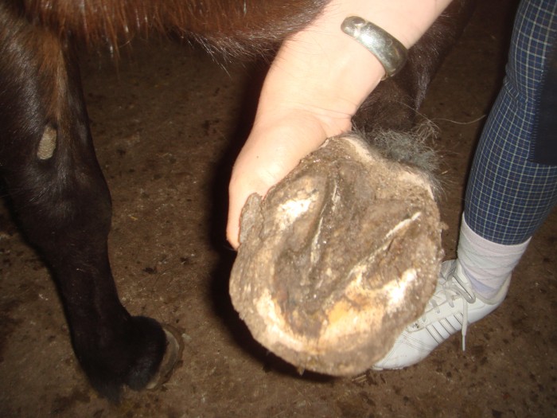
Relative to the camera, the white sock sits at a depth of 72.0cm.
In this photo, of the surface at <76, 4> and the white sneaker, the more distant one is the white sneaker.
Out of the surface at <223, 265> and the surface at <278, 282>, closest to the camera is the surface at <278, 282>.
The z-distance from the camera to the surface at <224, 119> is 102.8cm.
